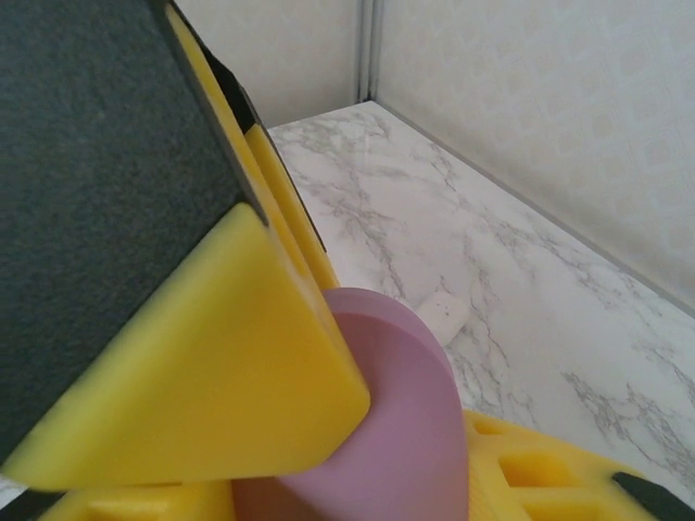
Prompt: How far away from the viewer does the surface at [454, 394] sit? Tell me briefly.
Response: Looks like 6.6 centimeters.

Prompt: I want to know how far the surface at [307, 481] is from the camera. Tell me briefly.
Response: Close to 6.2 centimeters.

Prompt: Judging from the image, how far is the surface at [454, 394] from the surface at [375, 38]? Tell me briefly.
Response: ~78.9 centimeters

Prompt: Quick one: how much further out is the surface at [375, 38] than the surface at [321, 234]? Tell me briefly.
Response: Around 22.2 centimeters deeper.

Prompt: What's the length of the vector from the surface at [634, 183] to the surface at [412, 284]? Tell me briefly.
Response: Roughly 27.3 centimeters.

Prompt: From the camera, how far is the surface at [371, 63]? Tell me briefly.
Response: It's 77.1 centimeters away.

